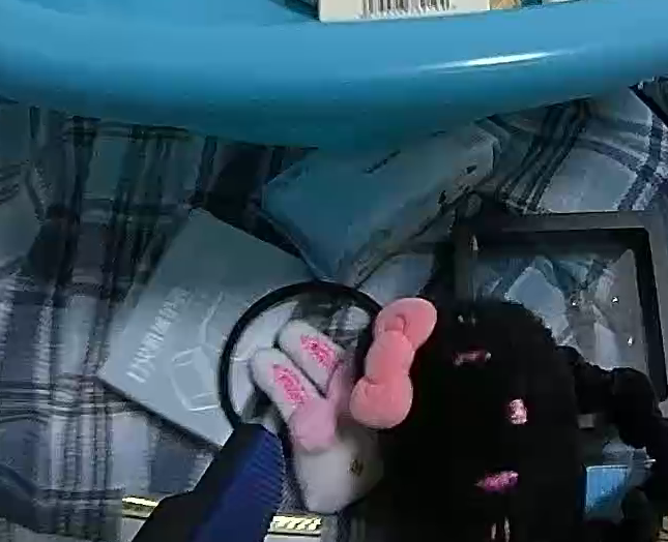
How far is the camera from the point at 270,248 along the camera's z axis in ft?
0.66

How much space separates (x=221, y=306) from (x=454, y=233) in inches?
3.00

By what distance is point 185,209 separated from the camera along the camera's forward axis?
0.21 m

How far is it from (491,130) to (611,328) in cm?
8.2

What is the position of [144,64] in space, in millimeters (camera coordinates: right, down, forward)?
(-36, -37, 109)

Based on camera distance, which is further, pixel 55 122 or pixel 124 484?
pixel 55 122

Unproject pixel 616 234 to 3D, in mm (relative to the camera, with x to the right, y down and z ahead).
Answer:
(90, -12, 190)

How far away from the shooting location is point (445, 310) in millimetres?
158

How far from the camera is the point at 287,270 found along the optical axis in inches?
7.76

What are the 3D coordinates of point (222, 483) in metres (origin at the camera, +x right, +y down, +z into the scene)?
(-0.019, 0.034, 0.098)

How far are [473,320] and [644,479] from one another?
0.224 feet

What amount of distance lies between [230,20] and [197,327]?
129mm

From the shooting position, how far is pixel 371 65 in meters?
0.11

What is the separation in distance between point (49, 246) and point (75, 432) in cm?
6.5

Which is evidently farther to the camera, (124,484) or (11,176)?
(11,176)

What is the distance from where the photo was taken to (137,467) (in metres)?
0.19

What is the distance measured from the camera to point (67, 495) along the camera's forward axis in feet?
0.58

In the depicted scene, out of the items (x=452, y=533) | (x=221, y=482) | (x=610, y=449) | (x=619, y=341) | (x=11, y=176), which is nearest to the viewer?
(x=221, y=482)

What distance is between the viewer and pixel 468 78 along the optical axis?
107 millimetres

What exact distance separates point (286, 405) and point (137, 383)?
0.157 ft

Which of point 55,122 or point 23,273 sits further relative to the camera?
point 55,122

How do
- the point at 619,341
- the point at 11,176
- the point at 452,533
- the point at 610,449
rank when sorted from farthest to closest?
the point at 11,176, the point at 619,341, the point at 610,449, the point at 452,533

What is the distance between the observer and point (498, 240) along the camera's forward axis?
200mm
